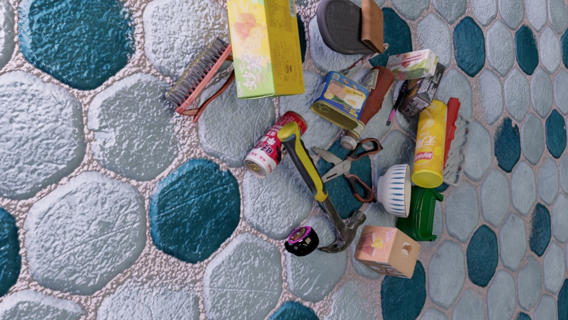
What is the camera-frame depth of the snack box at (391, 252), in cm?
121.3
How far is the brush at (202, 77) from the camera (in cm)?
93.6
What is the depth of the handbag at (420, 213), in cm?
133.4
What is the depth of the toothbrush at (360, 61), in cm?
126.0
